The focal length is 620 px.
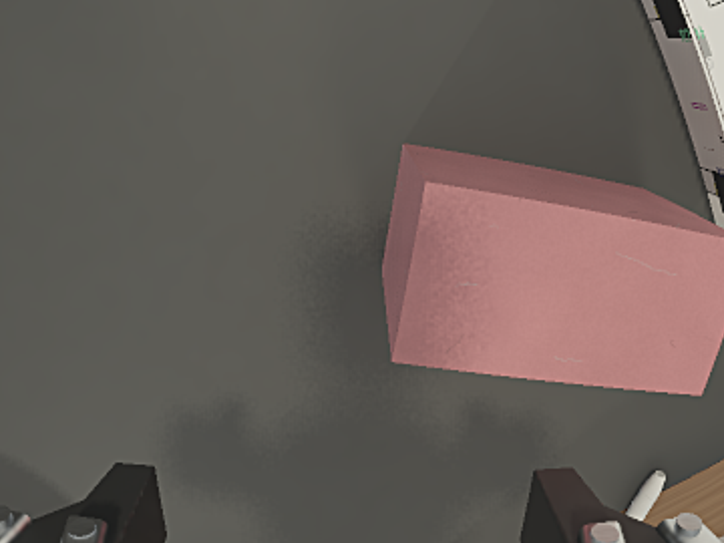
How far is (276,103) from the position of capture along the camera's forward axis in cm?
16.9

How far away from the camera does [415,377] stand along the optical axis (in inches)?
7.77

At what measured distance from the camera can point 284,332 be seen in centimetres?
19.2

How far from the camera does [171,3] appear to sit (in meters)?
0.16

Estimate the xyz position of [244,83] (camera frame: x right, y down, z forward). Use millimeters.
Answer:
(-33, -53, 167)

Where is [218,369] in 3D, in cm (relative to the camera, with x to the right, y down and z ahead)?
(-4.7, 3.2, 19.6)

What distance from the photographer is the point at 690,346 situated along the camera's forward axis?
0.420 ft

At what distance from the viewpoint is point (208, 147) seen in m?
0.17

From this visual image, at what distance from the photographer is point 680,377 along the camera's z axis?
130 millimetres

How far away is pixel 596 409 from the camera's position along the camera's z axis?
0.664 ft
